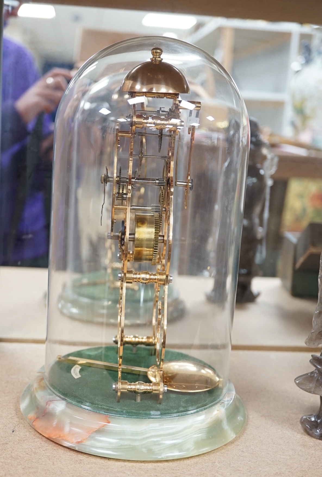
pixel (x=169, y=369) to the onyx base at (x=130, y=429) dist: 9.6 cm
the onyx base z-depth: 67.0 cm
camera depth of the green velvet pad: 69.3 cm
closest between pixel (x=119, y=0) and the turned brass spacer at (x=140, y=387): the turned brass spacer at (x=140, y=387)
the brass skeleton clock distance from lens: 71.8 cm
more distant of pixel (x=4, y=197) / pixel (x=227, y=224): pixel (x=4, y=197)
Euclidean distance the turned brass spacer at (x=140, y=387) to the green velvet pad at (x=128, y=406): 1.9 cm
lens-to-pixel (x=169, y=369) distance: 75.2 cm
